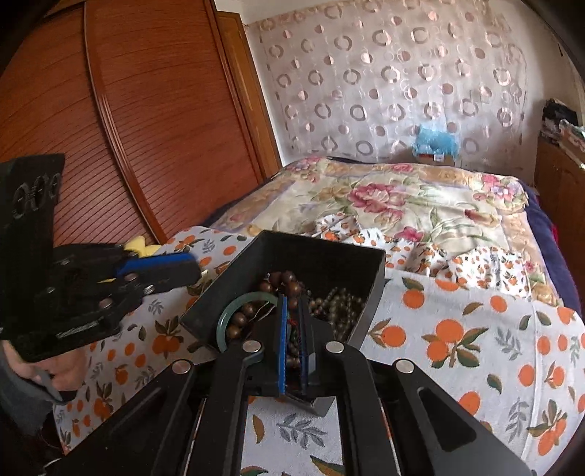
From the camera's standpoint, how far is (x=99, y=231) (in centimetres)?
62.8

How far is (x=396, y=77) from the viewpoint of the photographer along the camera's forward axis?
1.22 meters

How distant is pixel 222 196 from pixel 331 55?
148.0 centimetres

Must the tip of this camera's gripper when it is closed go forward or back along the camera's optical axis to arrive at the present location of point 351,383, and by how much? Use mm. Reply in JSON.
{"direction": "back", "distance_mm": 69}

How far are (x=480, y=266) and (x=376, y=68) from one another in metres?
1.64

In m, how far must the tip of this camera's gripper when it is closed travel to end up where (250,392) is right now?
0.07

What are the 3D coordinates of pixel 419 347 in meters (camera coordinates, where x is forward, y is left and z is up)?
(0.149, -0.105, -0.082)

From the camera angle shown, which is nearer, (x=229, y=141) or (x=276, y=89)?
(x=229, y=141)

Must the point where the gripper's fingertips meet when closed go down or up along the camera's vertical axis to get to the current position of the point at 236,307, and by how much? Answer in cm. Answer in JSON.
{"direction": "down", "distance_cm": 2.1}

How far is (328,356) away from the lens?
7.6cm

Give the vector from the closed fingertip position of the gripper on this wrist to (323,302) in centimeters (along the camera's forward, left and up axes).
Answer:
(6.6, -2.8, -1.3)

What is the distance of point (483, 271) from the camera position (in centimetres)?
45.0

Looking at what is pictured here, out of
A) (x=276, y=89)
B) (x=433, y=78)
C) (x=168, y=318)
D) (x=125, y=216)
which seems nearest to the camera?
(x=168, y=318)

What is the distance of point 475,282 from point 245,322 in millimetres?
545

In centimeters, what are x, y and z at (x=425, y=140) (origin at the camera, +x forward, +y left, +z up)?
(139.8, -105.8, 84.1)

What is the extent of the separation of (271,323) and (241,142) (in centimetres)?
123.7

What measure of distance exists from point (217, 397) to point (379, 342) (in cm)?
15.2

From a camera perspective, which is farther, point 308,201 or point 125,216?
point 308,201

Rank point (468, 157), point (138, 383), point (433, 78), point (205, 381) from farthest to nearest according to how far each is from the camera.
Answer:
1. point (468, 157)
2. point (433, 78)
3. point (138, 383)
4. point (205, 381)

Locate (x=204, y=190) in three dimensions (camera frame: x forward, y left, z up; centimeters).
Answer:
(100.5, 41.5, 27.1)

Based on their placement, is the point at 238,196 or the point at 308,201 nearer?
the point at 308,201

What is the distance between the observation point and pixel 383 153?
5.590 feet

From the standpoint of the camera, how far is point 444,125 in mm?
1270

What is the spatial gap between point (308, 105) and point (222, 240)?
189.2 cm

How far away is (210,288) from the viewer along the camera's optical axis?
18.6 centimetres

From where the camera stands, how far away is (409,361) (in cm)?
6.7

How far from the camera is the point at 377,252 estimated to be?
0.17 meters
